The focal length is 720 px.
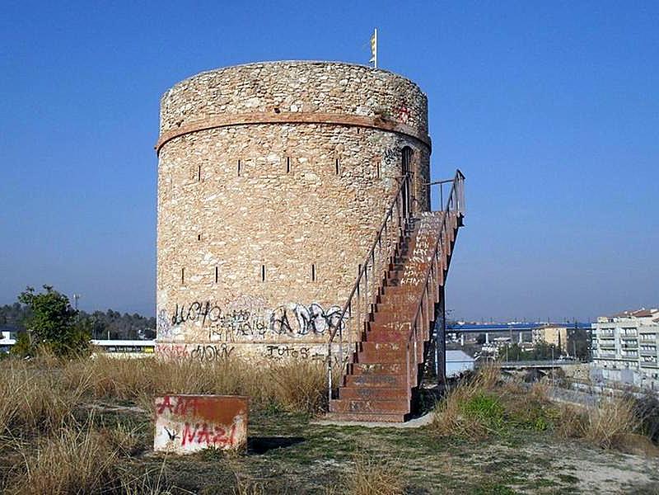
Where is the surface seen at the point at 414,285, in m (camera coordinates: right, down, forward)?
(1.67, 0.75, 14.08)

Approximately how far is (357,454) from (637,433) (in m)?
4.28

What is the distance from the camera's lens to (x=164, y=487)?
20.4 feet

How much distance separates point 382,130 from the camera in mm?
17016

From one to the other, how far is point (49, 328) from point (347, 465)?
21315 millimetres

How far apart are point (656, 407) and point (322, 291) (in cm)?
733

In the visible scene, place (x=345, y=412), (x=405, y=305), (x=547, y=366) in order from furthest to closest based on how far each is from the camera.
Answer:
(x=547, y=366) > (x=405, y=305) > (x=345, y=412)

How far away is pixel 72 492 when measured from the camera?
584cm

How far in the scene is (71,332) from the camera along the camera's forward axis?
85.6ft

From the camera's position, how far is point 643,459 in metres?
8.30

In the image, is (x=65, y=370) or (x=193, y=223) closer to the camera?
(x=65, y=370)

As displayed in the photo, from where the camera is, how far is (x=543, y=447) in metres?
8.85

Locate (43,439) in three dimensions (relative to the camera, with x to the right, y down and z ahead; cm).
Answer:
(-314, 210, 786)

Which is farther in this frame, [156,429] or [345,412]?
[345,412]

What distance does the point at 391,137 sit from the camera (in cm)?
1719

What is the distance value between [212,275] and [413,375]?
6.56m

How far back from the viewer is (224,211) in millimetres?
16453

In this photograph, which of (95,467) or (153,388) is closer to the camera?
(95,467)

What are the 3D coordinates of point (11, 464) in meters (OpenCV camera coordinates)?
(-3.09, 2.10, 6.96)

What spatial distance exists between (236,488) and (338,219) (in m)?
10.5

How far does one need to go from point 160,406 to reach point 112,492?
198cm

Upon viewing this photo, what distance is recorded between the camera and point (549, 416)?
35.1 feet

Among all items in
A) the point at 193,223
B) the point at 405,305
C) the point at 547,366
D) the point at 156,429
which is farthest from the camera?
the point at 547,366
